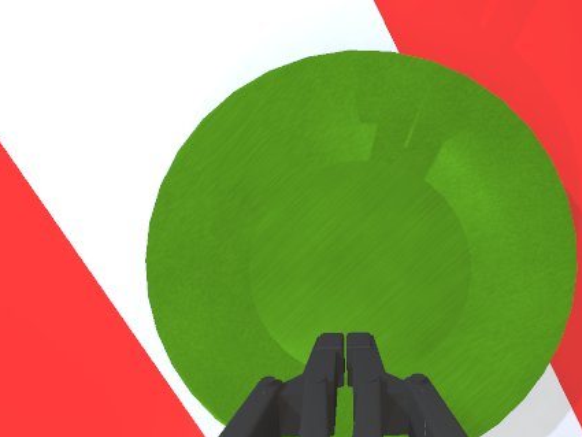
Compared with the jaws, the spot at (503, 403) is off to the right.
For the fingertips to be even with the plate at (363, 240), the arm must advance 5.8 centimeters.
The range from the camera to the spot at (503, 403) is 20.3 centimeters.
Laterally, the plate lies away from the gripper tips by 0.9 centimeters to the right.
